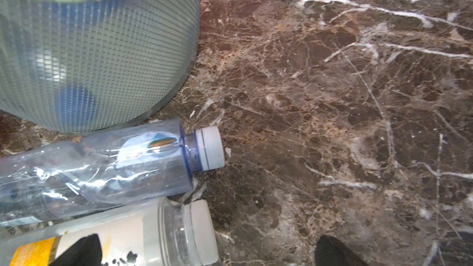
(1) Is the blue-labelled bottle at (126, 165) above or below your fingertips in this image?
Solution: In the image, the blue-labelled bottle at (126, 165) is above the fingertips.
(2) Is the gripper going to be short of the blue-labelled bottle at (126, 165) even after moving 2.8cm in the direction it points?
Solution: Yes
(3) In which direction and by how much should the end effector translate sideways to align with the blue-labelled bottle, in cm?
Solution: 5.4cm to the left, more or less.
